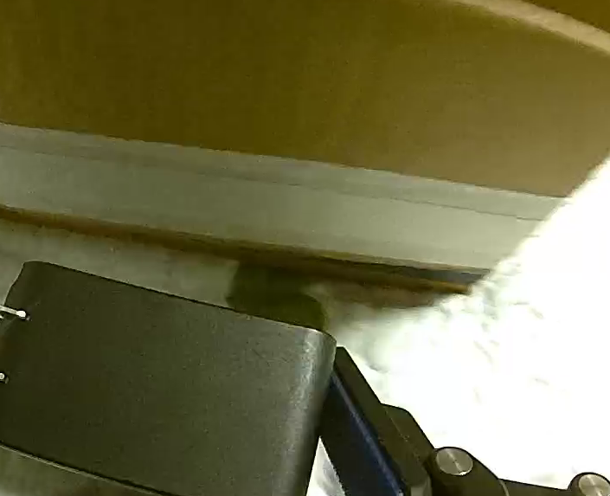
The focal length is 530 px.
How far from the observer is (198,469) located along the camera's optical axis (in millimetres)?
87

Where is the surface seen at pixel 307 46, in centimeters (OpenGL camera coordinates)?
(0.2, 3.3, -8.3)

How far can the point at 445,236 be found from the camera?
13.6 centimetres

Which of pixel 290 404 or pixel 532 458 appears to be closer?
pixel 290 404

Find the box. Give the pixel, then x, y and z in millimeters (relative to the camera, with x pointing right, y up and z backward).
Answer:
(200, 61), at (-17, 32, -86)

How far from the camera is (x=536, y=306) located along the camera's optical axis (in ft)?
0.54

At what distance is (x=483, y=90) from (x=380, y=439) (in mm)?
62

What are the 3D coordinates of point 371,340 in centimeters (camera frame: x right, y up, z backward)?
(2.0, -2.7, -15.6)

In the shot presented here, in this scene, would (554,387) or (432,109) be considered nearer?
(432,109)

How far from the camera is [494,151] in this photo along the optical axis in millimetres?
105

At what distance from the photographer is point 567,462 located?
13.7 cm

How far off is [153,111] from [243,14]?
30 mm

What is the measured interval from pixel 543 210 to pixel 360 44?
7.0 cm

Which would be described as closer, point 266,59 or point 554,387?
point 266,59

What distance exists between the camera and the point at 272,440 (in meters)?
0.09

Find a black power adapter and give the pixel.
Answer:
(157, 398)

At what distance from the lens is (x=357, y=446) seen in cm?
9.2

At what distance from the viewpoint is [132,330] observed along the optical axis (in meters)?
0.09
